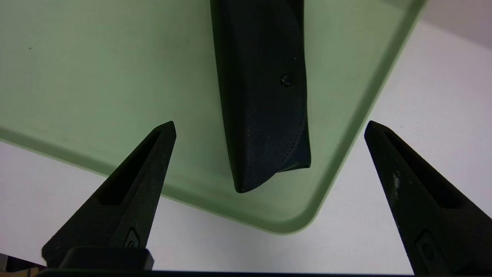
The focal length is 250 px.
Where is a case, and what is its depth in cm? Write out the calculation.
Pixel: (263, 88)
Edge pixels: (220, 96), (306, 92)
Size in pixels = √((306 − 220)² + (96 − 92)²) = 86 px
Real size ≈ 6.8 cm
Distance = focal length × real size / size in pixels = 250 × 6.8 / 86 = 19.8 cm
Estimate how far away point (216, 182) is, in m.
0.24
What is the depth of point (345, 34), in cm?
20.7
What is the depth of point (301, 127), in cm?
20.0
